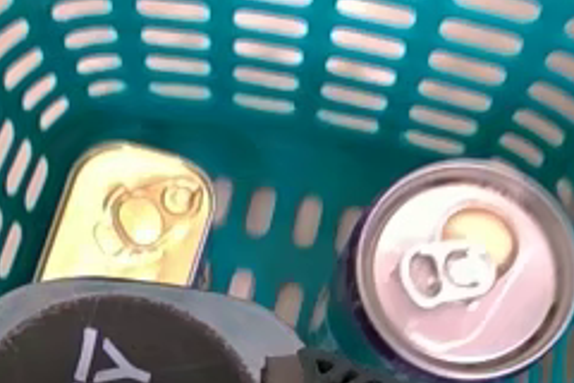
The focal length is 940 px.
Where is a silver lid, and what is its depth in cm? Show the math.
Location: (469, 259)
Endpoints: (388, 190), (547, 349)
Apparent size = sqrt((547 - 388)^2 + (349 - 190)^2) = 225 px
Physical size: about 5.5 cm
Depth = focal length * physical size / apparent size = 940 * 5.5 / 225 = 23.0 cm
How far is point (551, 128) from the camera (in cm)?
32.0
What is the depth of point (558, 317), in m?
0.23
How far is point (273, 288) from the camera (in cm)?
38.8
